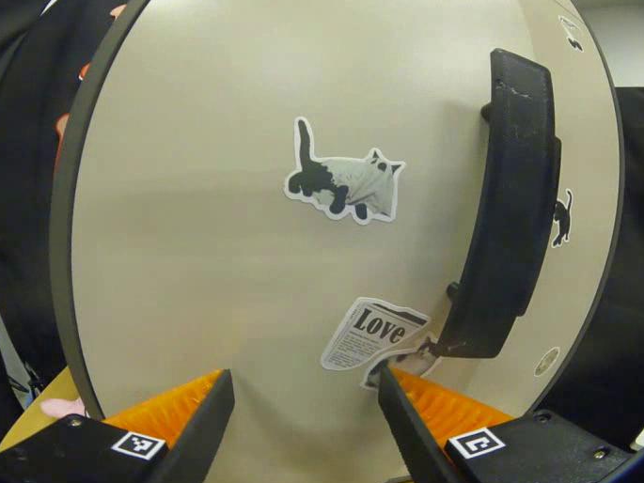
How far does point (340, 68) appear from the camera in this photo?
12.1 cm

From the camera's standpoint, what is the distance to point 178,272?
13.9 cm

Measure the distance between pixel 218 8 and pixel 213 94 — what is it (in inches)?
2.75

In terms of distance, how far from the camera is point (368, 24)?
0.116m

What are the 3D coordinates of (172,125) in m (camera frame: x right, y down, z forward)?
(-0.074, -0.065, 0.125)

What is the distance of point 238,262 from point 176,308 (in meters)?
0.048

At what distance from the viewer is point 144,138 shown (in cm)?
12.6

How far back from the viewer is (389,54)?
119mm

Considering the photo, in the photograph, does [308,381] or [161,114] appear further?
[308,381]

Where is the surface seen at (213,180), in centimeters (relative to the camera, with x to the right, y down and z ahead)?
(-5.0, -3.2, 13.1)

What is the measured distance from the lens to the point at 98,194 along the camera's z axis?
13.1 cm

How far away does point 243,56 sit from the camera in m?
0.119

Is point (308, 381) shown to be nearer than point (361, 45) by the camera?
No

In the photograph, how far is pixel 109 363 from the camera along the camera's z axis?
5.94 inches

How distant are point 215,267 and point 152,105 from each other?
0.335ft

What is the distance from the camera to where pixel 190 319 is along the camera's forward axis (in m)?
0.144

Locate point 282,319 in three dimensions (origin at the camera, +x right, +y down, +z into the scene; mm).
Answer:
(-19, 45, 144)

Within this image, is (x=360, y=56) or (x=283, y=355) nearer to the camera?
(x=360, y=56)

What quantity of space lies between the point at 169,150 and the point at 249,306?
9.7 cm

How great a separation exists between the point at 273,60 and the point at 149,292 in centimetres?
15.1

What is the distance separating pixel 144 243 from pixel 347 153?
11.4cm
